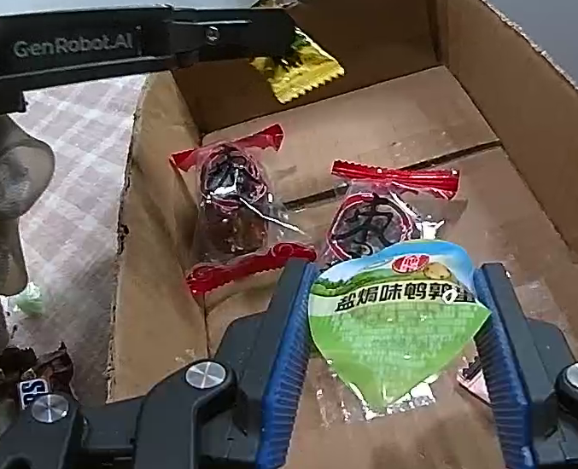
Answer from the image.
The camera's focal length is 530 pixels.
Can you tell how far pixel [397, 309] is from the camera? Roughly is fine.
4 inches.
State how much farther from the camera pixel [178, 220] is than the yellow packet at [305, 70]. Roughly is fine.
2 inches.
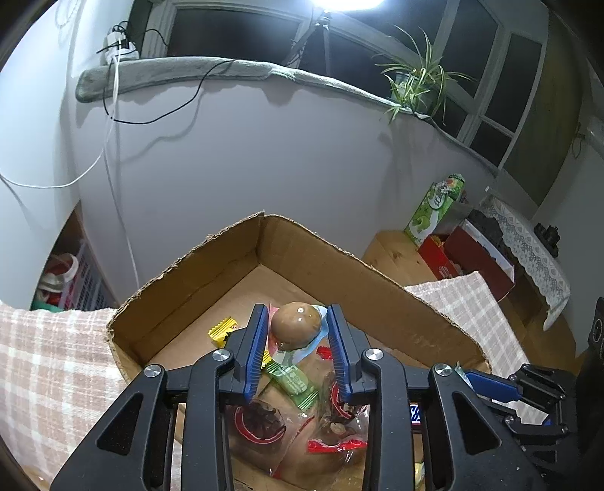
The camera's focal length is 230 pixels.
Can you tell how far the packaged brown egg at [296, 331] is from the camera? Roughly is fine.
4 inches.
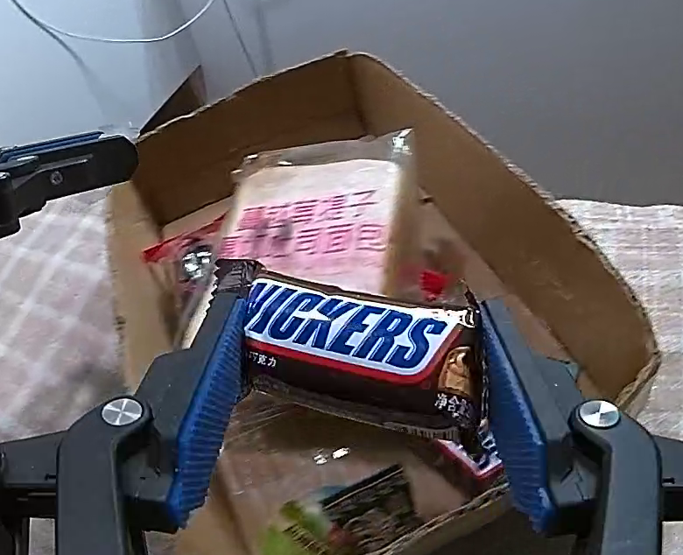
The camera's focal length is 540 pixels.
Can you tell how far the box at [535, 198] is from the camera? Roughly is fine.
8 inches.
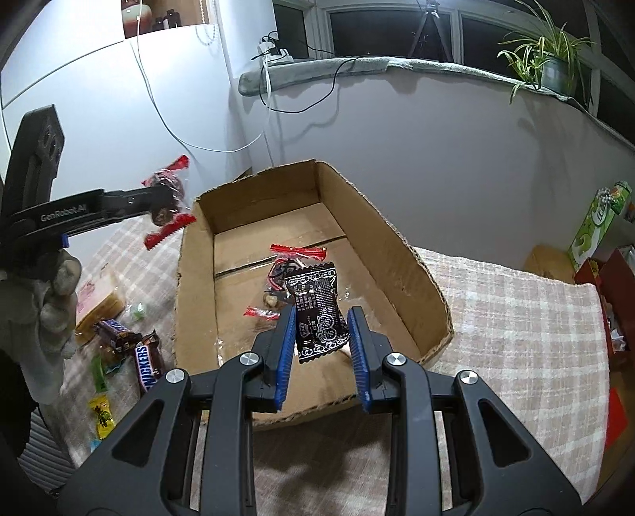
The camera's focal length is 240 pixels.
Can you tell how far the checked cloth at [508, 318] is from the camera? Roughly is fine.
7 inches.
